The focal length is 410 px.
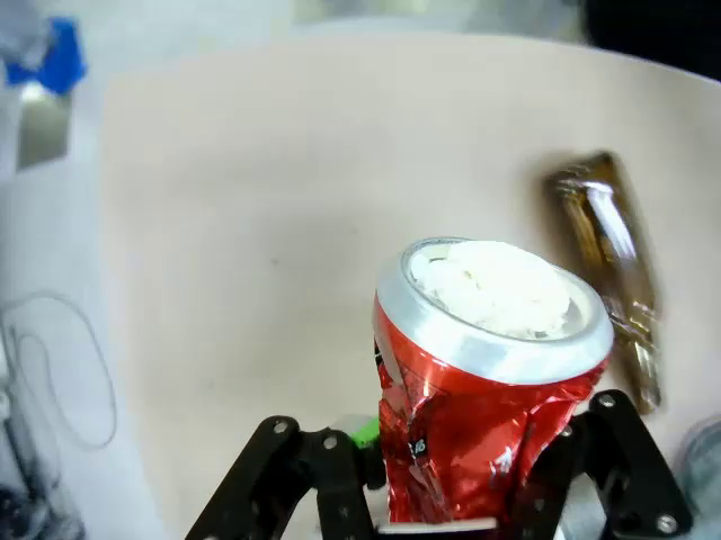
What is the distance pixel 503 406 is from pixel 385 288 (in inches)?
1.61

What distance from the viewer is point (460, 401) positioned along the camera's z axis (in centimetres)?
8.9

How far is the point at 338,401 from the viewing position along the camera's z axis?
0.26 metres

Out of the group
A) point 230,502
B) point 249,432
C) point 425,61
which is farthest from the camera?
point 249,432

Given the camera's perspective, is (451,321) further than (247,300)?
No

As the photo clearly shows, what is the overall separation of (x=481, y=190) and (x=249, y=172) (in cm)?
14.4

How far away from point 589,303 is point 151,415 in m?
0.28

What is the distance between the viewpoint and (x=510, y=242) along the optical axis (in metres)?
0.25

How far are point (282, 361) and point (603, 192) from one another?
0.22 meters

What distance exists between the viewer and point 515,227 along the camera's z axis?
246 millimetres

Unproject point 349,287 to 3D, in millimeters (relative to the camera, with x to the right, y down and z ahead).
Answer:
(-7, 7, 250)

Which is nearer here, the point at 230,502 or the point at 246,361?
the point at 230,502

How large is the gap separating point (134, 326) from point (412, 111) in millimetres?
233

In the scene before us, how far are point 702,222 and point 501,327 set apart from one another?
0.962ft

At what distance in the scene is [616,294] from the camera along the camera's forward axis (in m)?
0.21

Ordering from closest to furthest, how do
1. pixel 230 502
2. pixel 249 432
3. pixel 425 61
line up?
pixel 230 502, pixel 425 61, pixel 249 432

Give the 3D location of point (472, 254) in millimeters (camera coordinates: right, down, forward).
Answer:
(31, -6, 112)

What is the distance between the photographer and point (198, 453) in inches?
10.39

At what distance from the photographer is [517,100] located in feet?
0.77

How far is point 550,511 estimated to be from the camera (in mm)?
69

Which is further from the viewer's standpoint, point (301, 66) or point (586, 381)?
point (301, 66)

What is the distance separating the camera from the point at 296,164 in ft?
0.79

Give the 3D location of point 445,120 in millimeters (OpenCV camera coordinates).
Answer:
(53, -96, 237)
